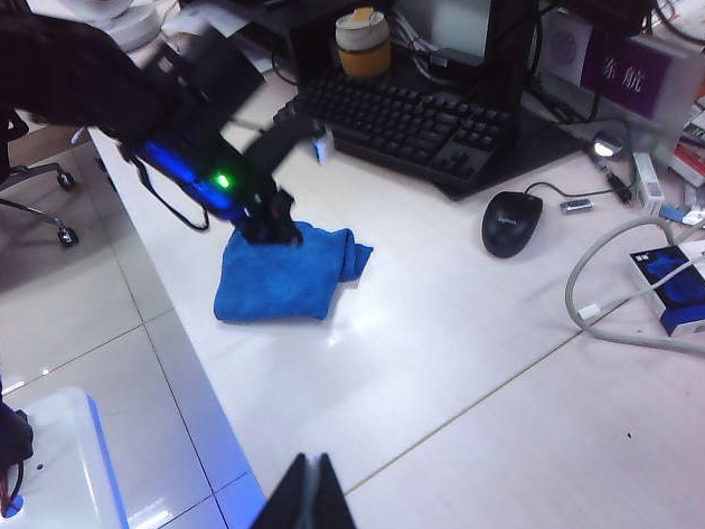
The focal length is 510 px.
how much further back is the rag @ <289, 274> compared to pixel <64, 415>
No need to be exact.
0.10 m behind.
Check whether pixel <450, 124> lies at a greater depth than pixel <161, 38>. (yes/no)
No.
From this vantage point, how far off is the yellow-lidded cup @ <364, 41>? No need to be exact.
0.81 m from the camera.
Compute the depth of pixel <166, 376> in camera coordinates. No need to be exact.
Depth: 1.39 m.
What's the camera's distance to pixel <106, 72>? No need to be exact.
0.34 m from the camera.
Say whether pixel <621, 506> sits closer to the lens than pixel <279, 312> does. (yes/no)
Yes.
Any idea how far the yellow-lidded cup @ <364, 41> is from pixel <64, 415>? No need to be exact.
The distance is about 0.66 m.
Say how far pixel <166, 376> is from the rag @ <289, 274>. No need to be exact.
Just about 0.95 m.
